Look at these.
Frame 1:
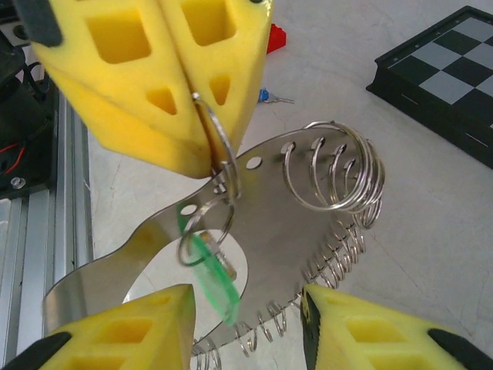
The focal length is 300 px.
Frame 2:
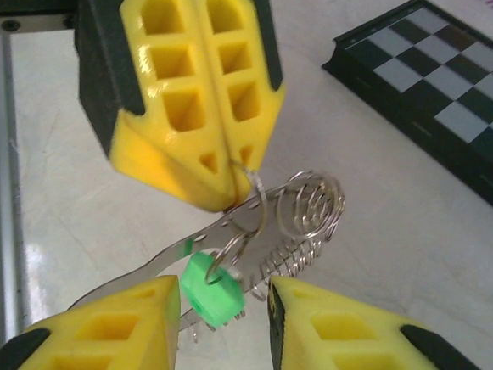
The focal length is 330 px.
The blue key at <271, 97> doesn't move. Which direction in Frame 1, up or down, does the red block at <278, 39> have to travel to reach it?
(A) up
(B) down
B
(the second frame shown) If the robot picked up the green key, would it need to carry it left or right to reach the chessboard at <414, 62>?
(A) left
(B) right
B
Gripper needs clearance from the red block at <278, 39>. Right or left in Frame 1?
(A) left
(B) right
A
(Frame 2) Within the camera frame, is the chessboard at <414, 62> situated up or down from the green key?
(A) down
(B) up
B
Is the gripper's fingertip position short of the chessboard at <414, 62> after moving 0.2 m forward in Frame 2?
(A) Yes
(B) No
A
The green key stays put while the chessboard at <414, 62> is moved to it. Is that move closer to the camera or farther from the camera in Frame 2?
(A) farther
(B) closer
B
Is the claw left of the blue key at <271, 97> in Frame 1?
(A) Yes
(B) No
A
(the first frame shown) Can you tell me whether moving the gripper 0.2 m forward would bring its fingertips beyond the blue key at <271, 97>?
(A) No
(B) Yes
A
